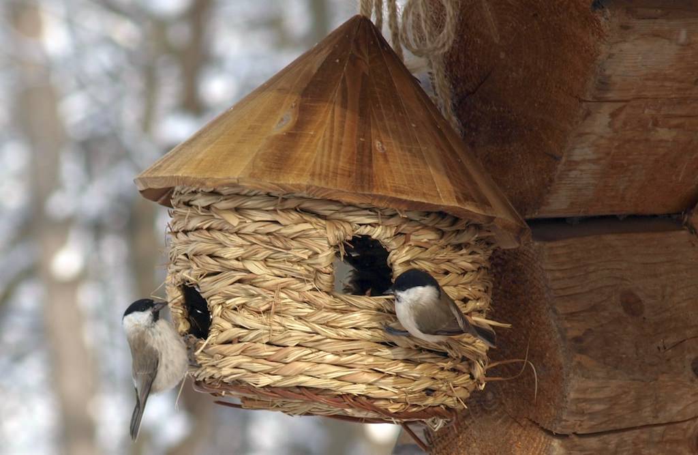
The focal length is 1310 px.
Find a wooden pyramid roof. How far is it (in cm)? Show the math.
Position in the image: (339, 138)
Edge pixels: (146, 169), (470, 152)
Size in pixels = √((470 − 146)² + (169 − 152)²) = 324 px
Physical size ≈ 22.9 cm
Distance from the camera = focal length × physical size / size in pixels = 1310 × 22.9 / 324 = 92.6 cm
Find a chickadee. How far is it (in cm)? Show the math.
Position in the image: (152, 354)
Edge pixels: (137, 436), (150, 300)
Size in pixels = √((150 − 137)² + (436 − 300)²) = 137 px
Physical size ≈ 12.7 cm
Distance from the camera = focal length × physical size / size in pixels = 1310 × 12.7 / 137 = 121.4 cm
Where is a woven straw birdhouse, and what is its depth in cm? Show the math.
Position in the image: (320, 220)
Edge pixels: (328, 35), (328, 413)
Size in pixels = 413 − 35 = 378 px
Physical size ≈ 26.8 cm
Distance from the camera = focal length × physical size / size in pixels = 1310 × 26.8 / 378 = 92.9 cm
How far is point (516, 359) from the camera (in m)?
1.026
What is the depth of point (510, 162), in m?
1.064
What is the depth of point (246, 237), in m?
0.934
